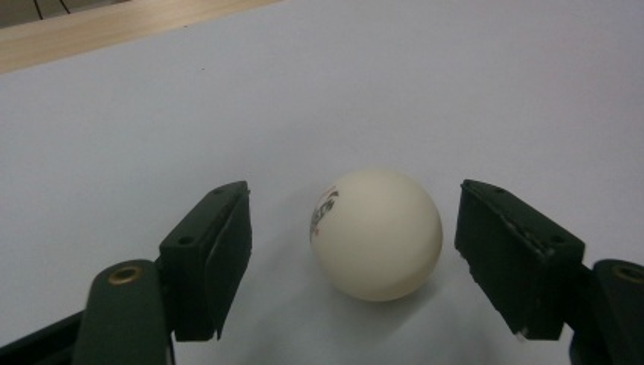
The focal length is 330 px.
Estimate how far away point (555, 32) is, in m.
0.211
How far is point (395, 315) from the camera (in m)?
0.107
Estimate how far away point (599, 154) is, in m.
0.150
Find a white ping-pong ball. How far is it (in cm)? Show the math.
Location: (375, 231)
Edges: (346, 175), (409, 294)
Apparent size = √((409 - 346)² + (294 - 175)²) = 135 px
Actual size ≈ 3.3 cm
Depth = focal length · actual size / apparent size = 330 · 3.3 / 135 = 8.1 cm
